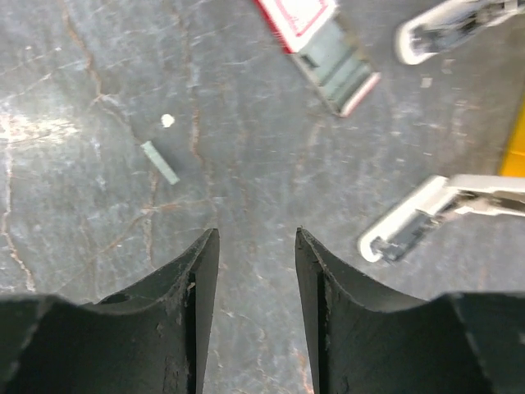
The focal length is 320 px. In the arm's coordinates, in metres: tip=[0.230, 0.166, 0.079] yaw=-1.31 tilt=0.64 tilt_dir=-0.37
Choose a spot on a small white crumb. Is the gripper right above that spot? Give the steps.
Small white crumb: at (166, 119)
Where the gripper would land: (211, 188)
Offset right in the picture ≈ -0.024 m
Offset up in the picture ≈ 0.047 m
Picture right, in the arm's axes = (cos(yaw), sin(yaw)) = (cos(-1.31), sin(-1.31)) = (0.258, -0.966)
Picture up, in the arm's axes = (-sin(yaw), cos(yaw)) = (0.966, 0.258)
Move = offset right × picture right + offset up × picture up = -0.024 × (0.258, -0.966) + 0.047 × (0.966, 0.258) = (0.039, 0.035) m
Target = tip + move = (0.230, 0.166) + (0.039, 0.035) = (0.269, 0.201) m
Length of the move = √(0.039² + 0.035²) = 0.052 m
Lined up (within 0.02 m)? 0.052 ≥ 0.02, so no
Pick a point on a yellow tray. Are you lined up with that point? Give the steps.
Yellow tray: at (513, 167)
Where the gripper would land: (211, 188)
Offset right in the picture ≈ 0.308 m
Offset up in the picture ≈ -0.019 m, after correcting for the viewing angle (in raw pixels, the point is above the landing spot)
Picture right, in the arm's axes = (cos(yaw), sin(yaw)) = (cos(-1.31), sin(-1.31)) = (0.258, -0.966)
Picture up, in the arm's axes = (-sin(yaw), cos(yaw)) = (0.966, 0.258)
Move = offset right × picture right + offset up × picture up = 0.308 × (0.258, -0.966) + (-0.019) × (0.966, 0.258) = (0.061, -0.302) m
Target = tip + move = (0.230, 0.166) + (0.061, -0.302) = (0.291, -0.136) m
Length of the move = √(0.061² + (-0.302)²) = 0.308 m
Lined up (within 0.02 m)? 0.308 ≥ 0.02, so no
